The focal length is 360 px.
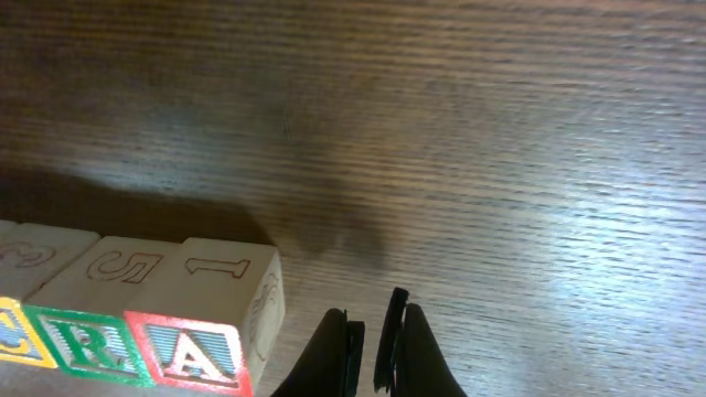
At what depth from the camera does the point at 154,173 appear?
0.339ft

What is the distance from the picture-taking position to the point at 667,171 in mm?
81

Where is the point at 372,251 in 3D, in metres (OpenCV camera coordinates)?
(0.007, 0.016, 0.105)

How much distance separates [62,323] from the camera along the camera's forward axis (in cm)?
9.5

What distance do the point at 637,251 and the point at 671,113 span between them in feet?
0.122

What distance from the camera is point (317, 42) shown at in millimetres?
79

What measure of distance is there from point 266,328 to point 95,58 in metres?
0.085

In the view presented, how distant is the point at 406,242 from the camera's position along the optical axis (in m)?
0.102

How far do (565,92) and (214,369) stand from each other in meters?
0.111

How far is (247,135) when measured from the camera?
0.304ft

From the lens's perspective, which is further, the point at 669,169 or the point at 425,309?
the point at 425,309

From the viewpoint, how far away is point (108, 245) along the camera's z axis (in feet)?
0.369

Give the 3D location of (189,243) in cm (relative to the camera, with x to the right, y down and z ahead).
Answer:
(-5.0, 1.4, 11.1)

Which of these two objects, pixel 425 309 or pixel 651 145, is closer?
pixel 651 145

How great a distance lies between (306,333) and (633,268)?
10.2 cm

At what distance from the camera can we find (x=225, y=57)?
3.30 inches

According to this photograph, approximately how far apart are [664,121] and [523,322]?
66 mm

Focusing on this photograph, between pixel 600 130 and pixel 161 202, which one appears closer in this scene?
pixel 600 130

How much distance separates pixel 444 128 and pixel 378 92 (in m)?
0.018

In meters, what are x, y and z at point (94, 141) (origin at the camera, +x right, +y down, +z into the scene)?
(-0.073, -0.016, 0.101)

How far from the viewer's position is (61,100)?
96 millimetres
